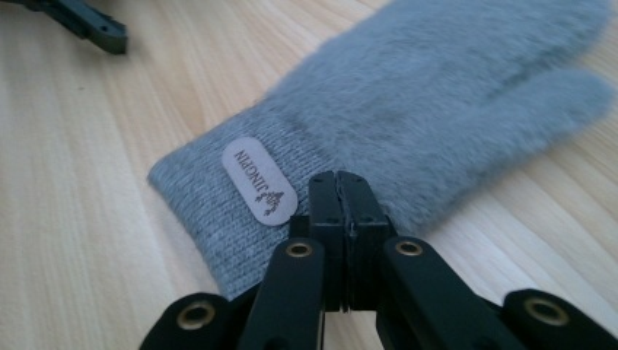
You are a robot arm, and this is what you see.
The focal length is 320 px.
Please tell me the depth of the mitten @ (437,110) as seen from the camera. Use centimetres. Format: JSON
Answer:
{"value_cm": 14.0}
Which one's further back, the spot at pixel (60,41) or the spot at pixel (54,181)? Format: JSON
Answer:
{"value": "spot at pixel (60,41)"}
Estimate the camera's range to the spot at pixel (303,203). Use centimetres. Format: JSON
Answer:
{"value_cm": 11.5}
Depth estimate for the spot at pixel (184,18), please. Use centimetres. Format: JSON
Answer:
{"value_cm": 20.7}
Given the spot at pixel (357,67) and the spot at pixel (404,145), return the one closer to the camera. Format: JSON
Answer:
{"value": "spot at pixel (404,145)"}
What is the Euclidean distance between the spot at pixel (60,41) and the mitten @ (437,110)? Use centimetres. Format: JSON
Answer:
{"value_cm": 23.9}
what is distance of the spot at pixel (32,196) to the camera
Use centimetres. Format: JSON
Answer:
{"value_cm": 15.7}
